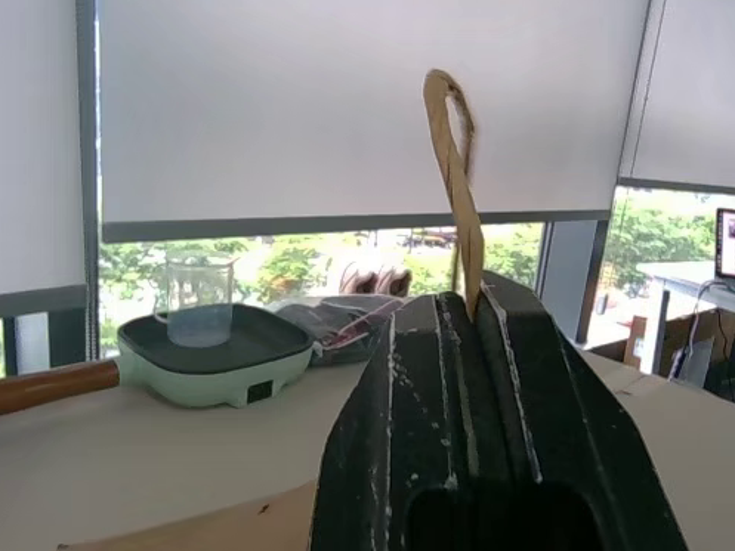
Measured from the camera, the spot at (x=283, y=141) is 37 inches away.
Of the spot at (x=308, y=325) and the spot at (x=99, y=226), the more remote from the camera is the spot at (x=99, y=226).
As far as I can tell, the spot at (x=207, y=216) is 35 inches from the camera.
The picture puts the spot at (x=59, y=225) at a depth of 30 inches.
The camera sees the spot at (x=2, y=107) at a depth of 27 inches.
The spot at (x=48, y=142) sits 29 inches from the camera.
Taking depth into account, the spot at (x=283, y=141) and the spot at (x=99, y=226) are 12 inches apart.
